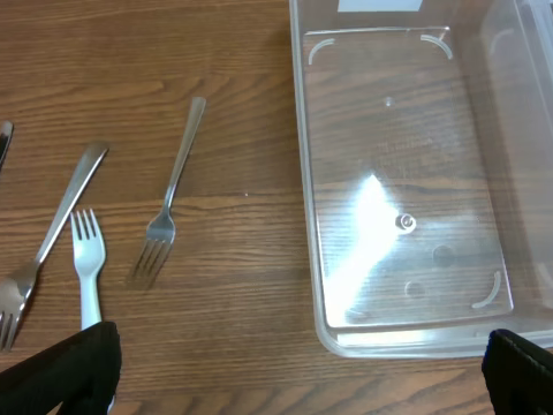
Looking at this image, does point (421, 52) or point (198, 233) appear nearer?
point (198, 233)

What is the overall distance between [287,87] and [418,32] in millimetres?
150

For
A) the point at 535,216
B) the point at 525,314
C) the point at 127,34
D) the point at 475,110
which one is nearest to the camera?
the point at 525,314

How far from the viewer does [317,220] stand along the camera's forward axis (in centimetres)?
32.3

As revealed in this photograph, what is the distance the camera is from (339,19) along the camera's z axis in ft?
1.197

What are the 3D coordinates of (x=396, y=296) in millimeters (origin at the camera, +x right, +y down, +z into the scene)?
(99, 74, 302)

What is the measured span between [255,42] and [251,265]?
226 mm

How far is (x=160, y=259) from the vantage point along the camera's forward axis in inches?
12.57

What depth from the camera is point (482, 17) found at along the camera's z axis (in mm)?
362

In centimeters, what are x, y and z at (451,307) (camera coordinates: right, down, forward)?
(14.4, 8.2, 29.7)

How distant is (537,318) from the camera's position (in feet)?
0.950

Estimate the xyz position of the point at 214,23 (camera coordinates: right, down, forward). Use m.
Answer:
(-0.063, -0.189, 0.389)

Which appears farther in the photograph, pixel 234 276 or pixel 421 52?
pixel 421 52

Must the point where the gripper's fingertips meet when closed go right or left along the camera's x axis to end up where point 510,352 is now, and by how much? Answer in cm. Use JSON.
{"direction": "right", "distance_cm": 4.7}

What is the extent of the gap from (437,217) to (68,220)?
0.319m

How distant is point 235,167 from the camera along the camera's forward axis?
1.118 feet

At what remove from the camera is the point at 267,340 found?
297 millimetres

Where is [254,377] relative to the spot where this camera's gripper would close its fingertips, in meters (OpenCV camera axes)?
(-0.023, 0.097, 0.195)

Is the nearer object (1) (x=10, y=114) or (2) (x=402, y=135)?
(2) (x=402, y=135)

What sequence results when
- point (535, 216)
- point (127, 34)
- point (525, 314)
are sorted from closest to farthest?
point (525, 314)
point (535, 216)
point (127, 34)

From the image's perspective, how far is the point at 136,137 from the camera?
1.161ft

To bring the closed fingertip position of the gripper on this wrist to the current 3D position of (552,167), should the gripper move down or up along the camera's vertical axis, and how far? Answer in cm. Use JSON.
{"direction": "up", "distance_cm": 6.3}

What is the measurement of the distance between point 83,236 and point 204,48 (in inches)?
8.33

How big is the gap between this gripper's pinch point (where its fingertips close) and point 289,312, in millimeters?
213

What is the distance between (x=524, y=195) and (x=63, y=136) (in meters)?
0.425

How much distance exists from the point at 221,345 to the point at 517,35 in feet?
1.131

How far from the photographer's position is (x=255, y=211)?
1.076 feet
